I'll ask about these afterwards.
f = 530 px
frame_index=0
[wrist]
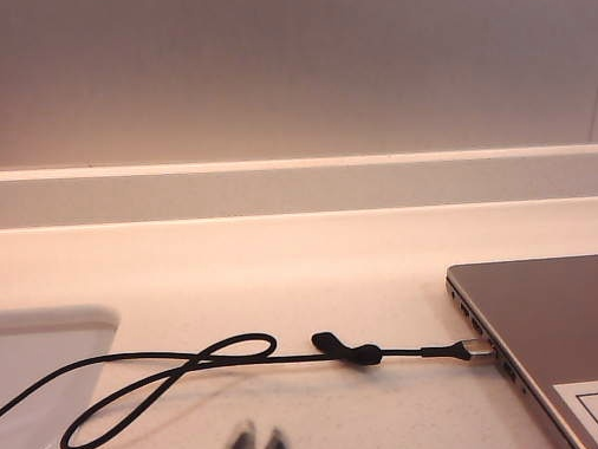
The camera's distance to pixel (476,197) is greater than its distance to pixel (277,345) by 8.2 inches.
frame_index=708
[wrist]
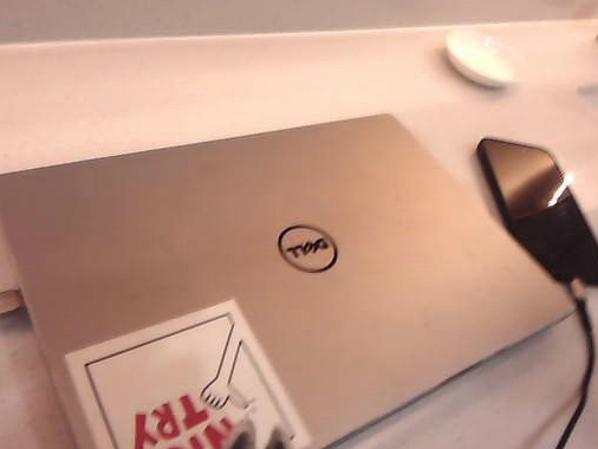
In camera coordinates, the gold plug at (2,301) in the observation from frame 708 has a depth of 11.0 inches.
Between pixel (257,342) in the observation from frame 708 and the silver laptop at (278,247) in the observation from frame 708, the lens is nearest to pixel (257,342) in the observation from frame 708.
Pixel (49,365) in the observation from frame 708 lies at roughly 10.1 inches from the camera.
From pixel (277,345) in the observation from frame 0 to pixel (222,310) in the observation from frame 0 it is 2.3 inches.
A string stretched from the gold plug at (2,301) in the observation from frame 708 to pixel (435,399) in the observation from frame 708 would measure 9.6 inches.
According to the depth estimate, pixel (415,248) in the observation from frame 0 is 17.9 inches from the camera.
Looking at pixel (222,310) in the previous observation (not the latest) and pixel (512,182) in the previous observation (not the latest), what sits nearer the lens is pixel (222,310) in the previous observation (not the latest).
